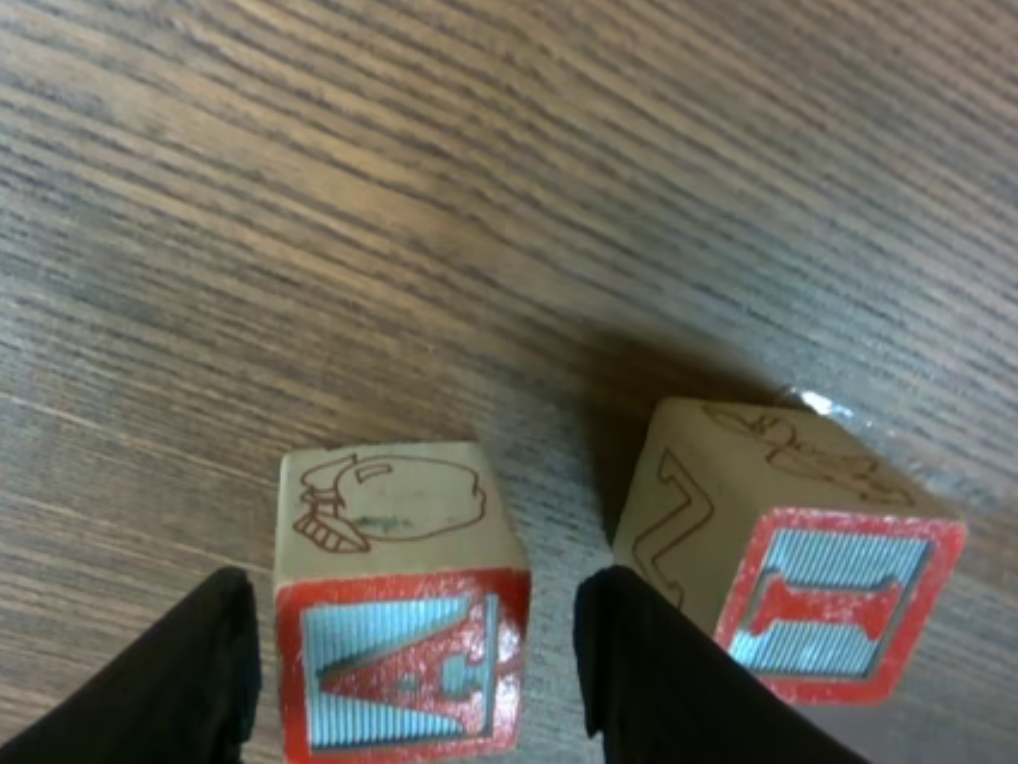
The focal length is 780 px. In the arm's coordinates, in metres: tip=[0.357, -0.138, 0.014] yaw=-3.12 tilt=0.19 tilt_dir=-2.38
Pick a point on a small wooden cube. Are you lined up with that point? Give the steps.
Small wooden cube: pixel (789, 540)
Going straight down, the gripper lands at: (424, 609)
Gap right in the picture ≈ 0.044 m
Gap up in the picture ≈ 0.008 m
Picture right, in the arm's axes = (cos(yaw), sin(yaw)) = (cos(-3.12), sin(-3.12)) = (-1.000, -0.022)
Picture up, in the arm's axes = (-sin(yaw), cos(yaw)) = (0.022, -1.000)
Move = gap right × picture right + gap up × picture up = 0.044 × (-1.000, -0.022) + 0.008 × (0.022, -1.000) = (-0.044, -0.009) m
Target = tip + move = (0.357, -0.138) + (-0.044, -0.009) = (0.313, -0.147) m
Distance to move = √((-0.044)² + (-0.009)²) = 0.045 m
Lined up (within 0.02 m)? 0.045 ≥ 0.02, so no
